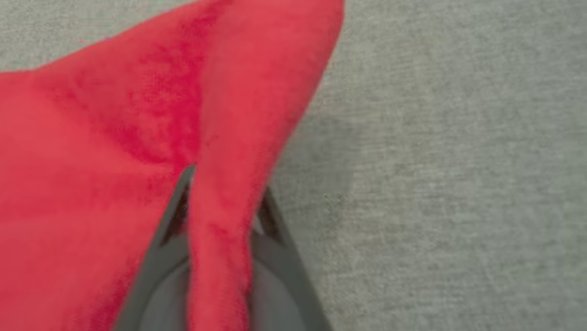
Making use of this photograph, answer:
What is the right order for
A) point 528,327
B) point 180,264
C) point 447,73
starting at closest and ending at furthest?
point 180,264 < point 528,327 < point 447,73

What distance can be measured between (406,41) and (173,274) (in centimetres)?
12.6

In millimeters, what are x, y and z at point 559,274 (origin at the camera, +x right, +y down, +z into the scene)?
(61, 25, 123)

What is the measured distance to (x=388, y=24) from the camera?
0.17m

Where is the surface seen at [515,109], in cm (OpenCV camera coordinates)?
(6.3, -1.6, 14.8)

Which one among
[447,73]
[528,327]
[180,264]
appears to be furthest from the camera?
[447,73]

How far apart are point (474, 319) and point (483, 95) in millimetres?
67

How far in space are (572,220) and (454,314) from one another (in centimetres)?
3.9

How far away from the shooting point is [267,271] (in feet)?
0.25

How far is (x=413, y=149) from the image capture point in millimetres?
143

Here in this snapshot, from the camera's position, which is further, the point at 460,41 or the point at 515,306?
the point at 460,41

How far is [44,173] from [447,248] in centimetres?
11.0

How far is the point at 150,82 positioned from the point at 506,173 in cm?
9.9

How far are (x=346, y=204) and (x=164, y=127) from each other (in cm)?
5.5

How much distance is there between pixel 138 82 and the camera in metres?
0.12

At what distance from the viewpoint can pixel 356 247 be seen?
128 mm

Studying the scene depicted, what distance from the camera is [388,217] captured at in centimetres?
13.2

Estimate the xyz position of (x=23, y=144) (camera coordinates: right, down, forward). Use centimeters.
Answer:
(-8.2, -0.6, 12.9)

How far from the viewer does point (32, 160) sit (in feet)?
0.41

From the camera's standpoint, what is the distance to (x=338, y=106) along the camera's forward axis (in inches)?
6.04

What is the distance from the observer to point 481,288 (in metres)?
0.12

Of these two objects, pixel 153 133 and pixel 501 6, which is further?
pixel 501 6

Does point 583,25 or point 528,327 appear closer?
point 528,327
